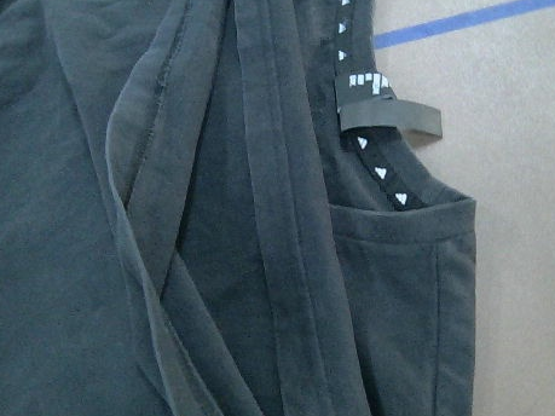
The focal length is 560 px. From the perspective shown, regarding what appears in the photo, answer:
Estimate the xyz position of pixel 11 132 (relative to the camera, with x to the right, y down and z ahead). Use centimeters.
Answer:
(-16.4, -4.7, 35.3)

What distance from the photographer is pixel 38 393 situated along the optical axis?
0.278 m

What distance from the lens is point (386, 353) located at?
9.70 inches

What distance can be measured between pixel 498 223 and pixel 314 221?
8.8 centimetres

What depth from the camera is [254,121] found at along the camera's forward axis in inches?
12.29

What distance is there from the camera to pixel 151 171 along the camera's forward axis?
30.9 cm

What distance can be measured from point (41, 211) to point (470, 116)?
242mm

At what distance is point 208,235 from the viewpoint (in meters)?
0.292

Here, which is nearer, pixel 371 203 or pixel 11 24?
pixel 371 203

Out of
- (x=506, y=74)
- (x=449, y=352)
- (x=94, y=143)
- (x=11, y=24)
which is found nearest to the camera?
(x=449, y=352)

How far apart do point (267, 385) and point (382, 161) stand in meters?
0.124

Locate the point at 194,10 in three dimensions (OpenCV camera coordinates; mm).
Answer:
(-52, -124, 357)

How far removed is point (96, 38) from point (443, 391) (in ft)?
0.980

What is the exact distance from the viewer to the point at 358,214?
0.905ft

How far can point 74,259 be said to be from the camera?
0.306m

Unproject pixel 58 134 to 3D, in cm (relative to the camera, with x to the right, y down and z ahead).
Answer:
(-13.1, -4.4, 34.3)

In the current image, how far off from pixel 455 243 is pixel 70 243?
203 mm

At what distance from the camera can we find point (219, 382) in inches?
10.11

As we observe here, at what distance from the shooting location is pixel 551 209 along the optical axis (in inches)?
10.13

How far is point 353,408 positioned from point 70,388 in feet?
0.456

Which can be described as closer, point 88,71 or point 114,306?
point 114,306

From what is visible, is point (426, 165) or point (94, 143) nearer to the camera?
point (426, 165)

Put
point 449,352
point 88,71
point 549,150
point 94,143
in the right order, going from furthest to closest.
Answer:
point 88,71
point 94,143
point 549,150
point 449,352
